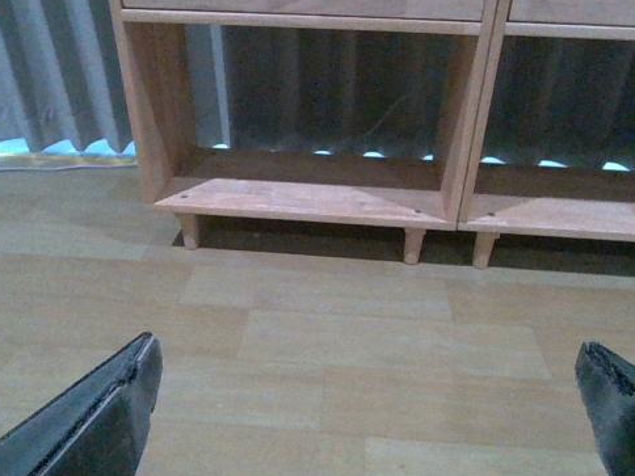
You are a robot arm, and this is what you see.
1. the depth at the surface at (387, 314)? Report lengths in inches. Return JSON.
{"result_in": 35.9}
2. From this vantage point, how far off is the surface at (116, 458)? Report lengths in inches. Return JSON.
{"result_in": 3.3}
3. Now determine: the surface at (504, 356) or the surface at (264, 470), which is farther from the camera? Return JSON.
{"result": "surface at (504, 356)"}
